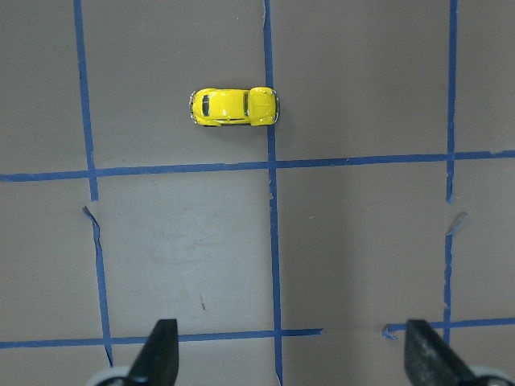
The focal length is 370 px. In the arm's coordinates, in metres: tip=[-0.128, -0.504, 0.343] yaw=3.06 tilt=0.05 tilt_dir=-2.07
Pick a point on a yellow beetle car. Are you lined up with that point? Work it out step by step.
Yellow beetle car: at (213, 106)
Going straight down, the gripper lands at: (265, 219)
Gap right in the image ≈ -0.062 m
Gap up in the image ≈ 0.146 m
Image right, in the arm's axes = (cos(yaw), sin(yaw)) = (cos(3.06), sin(3.06)) = (-0.997, 0.082)
Image up, in the arm's axes = (-sin(yaw), cos(yaw)) = (-0.082, -0.997)
Move = gap right × image right + gap up × image up = -0.062 × (-0.997, 0.082) + 0.146 × (-0.082, -0.997) = (0.050, -0.151) m
Target = tip + move = (-0.128, -0.504) + (0.050, -0.151) = (-0.078, -0.655) m
Distance to move = √(0.050² + (-0.151)²) = 0.159 m
Lined up (within 0.02 m)? 0.159 ≥ 0.02, so no
